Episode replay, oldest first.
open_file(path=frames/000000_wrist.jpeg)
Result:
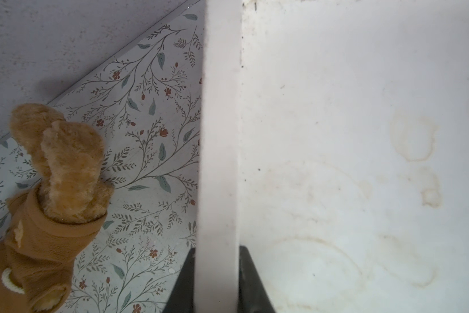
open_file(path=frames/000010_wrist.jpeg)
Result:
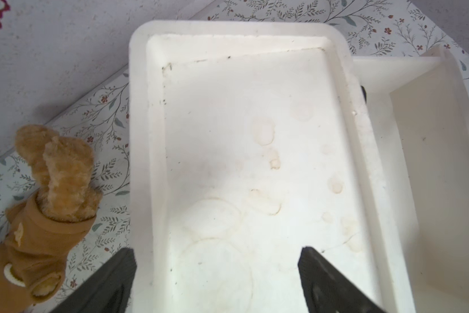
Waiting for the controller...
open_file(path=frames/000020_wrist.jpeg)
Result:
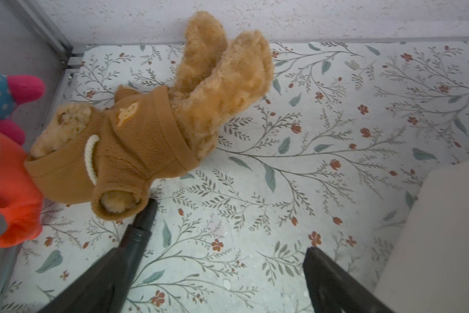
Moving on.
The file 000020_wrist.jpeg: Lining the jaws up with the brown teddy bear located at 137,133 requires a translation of nine centimetres left and one centimetre up.
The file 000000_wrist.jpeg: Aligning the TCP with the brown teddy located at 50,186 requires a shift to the left.
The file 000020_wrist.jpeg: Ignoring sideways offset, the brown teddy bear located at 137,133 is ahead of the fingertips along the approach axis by thirteen centimetres.
